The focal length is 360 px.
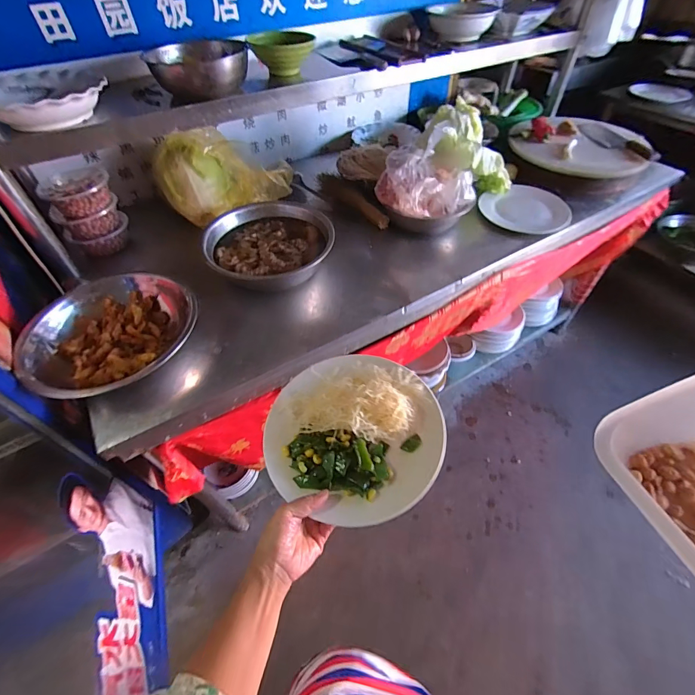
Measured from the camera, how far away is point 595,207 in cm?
107.5

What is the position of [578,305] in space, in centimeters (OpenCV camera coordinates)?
(114.0, -20.7, 176.9)

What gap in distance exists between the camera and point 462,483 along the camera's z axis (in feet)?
4.54

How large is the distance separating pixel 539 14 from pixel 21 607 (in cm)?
247.2

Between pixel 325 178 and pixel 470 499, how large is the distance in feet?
4.09

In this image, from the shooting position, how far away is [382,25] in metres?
1.20

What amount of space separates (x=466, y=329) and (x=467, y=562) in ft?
2.60

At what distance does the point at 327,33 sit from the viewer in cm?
115.2

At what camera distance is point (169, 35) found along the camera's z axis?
3.158 ft

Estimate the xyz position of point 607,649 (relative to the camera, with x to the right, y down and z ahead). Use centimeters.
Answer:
(77.8, 90.5, 107.4)

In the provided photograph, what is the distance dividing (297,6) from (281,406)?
1.22m

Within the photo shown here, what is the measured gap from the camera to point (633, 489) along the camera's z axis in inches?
11.04

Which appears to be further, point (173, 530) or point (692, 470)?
point (173, 530)

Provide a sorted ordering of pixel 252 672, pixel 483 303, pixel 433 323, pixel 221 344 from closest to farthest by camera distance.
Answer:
pixel 252 672, pixel 221 344, pixel 433 323, pixel 483 303

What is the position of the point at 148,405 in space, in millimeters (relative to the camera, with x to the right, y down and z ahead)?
(-384, 111, 694)

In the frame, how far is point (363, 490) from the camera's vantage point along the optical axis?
0.45 meters

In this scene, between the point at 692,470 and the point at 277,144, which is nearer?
the point at 692,470

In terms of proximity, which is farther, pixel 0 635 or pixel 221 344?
pixel 0 635

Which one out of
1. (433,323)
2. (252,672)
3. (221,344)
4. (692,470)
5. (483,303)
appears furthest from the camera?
(483,303)

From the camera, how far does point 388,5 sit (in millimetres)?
1181

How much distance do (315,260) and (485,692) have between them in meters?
1.27

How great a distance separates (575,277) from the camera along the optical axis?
167.0cm

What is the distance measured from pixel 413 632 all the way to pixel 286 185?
139.3 centimetres
